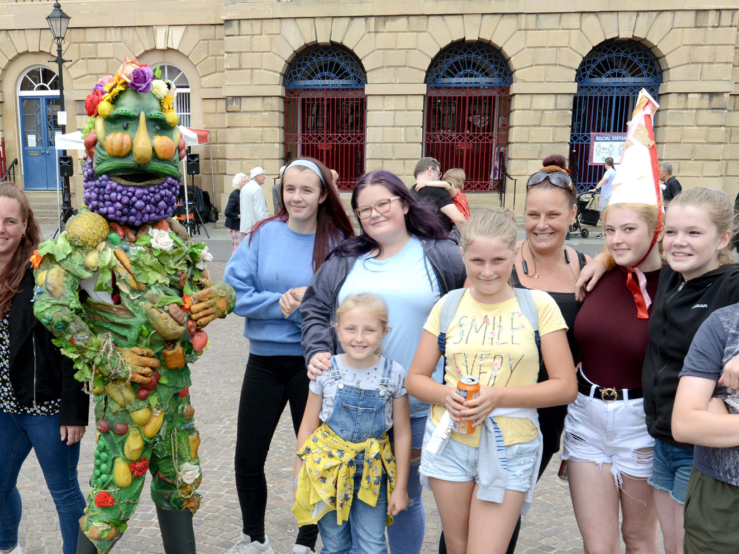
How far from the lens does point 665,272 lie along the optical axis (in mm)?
2577

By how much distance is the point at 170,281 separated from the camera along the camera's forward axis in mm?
2623

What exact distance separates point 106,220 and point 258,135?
12.9 m

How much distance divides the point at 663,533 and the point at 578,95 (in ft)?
46.6

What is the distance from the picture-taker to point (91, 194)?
252 centimetres

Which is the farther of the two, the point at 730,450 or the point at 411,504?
the point at 411,504

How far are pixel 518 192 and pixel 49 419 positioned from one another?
13780mm

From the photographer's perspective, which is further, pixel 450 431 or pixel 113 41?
pixel 113 41

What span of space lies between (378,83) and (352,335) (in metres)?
13.0

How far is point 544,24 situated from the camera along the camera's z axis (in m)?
14.7

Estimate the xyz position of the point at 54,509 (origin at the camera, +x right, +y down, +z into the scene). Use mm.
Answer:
(-1681, 1242, 3570)

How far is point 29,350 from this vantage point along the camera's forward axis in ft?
8.54

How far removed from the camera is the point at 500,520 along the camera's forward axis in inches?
98.2

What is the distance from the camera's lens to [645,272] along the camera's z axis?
2667 mm

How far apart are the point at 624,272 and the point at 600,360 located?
1.09 feet

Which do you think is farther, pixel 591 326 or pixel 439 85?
pixel 439 85

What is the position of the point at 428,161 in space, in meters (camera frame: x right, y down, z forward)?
(0.45, -0.94, 5.83)

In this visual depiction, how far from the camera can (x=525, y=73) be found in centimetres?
1489

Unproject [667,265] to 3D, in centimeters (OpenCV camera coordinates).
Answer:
(101, -4, 261)

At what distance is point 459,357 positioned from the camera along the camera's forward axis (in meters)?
2.48

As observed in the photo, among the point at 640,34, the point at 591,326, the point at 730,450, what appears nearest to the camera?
the point at 730,450

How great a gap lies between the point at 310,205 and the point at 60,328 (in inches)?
44.4

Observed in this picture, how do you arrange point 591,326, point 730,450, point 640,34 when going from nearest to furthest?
point 730,450, point 591,326, point 640,34
